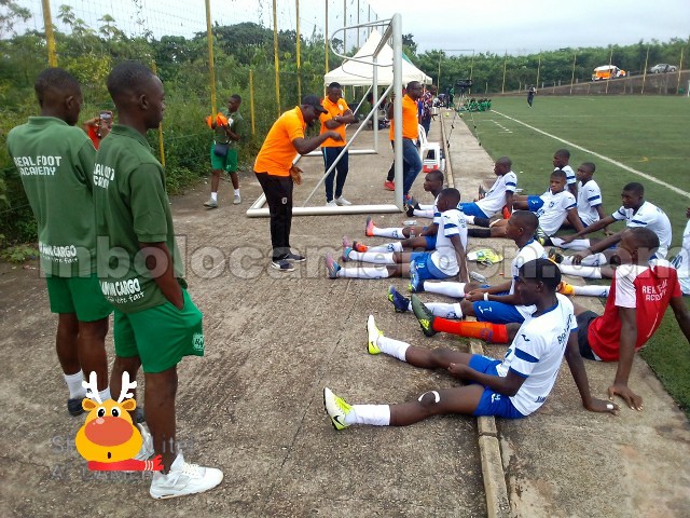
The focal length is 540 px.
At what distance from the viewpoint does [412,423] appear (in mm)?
3209

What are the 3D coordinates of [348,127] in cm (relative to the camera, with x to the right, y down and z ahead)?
(15, -520, 2145)

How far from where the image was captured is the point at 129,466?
2.69m

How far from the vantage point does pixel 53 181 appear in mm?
2846

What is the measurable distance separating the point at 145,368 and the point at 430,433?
5.45 feet

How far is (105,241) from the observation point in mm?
2416

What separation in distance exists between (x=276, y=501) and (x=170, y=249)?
131cm

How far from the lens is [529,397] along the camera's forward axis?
3230 mm

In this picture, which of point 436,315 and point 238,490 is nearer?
point 238,490

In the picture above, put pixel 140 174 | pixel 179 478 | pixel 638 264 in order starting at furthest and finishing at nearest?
pixel 638 264
pixel 179 478
pixel 140 174

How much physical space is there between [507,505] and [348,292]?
9.64 feet

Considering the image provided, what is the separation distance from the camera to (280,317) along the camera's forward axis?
15.5 ft

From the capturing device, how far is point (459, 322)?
432cm

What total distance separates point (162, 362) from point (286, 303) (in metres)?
2.63

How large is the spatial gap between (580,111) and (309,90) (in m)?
19.9

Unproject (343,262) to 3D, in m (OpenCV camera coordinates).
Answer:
(-0.02, 0.04, 6.17)

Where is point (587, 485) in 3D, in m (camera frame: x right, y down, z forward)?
(1.24, 1.16, 2.77)

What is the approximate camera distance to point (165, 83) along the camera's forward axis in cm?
1034

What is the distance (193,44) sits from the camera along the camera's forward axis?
11.0 m

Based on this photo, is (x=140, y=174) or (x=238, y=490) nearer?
(x=140, y=174)

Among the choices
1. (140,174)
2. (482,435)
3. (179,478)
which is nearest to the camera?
(140,174)

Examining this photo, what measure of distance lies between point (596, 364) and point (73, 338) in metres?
3.56
